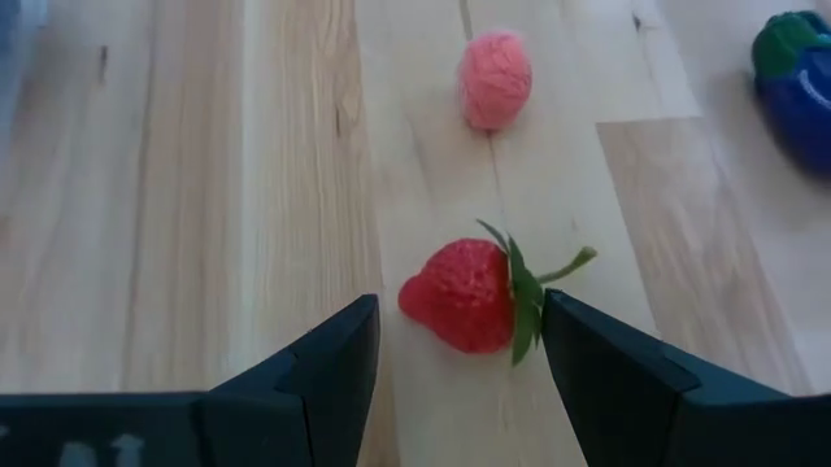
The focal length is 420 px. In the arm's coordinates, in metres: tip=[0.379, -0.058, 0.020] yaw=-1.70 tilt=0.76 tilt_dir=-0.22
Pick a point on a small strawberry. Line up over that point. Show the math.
Small strawberry: at (471, 296)
Where the gripper would land: (458, 310)
Gap right in the image ~ 0.003 m
Gap up in the image ~ 0.002 m
Image right, in the arm's axes = (cos(yaw), sin(yaw)) = (cos(-1.70), sin(-1.70)) = (-0.129, -0.992)
Image up, in the arm's axes = (-sin(yaw), cos(yaw)) = (0.992, -0.129)
Move = gap right * image right + gap up * image up = 0.003 * (-0.129, -0.992) + 0.002 * (0.992, -0.129) = (0.002, -0.003) m
Target = tip + move = (0.379, -0.058) + (0.002, -0.003) = (0.381, -0.061) m
Length of the move = sqrt(0.002**2 + (-0.003)**2) = 0.004 m
Lined up already (within 0.02 m)? 0.004 < 0.02, so yes
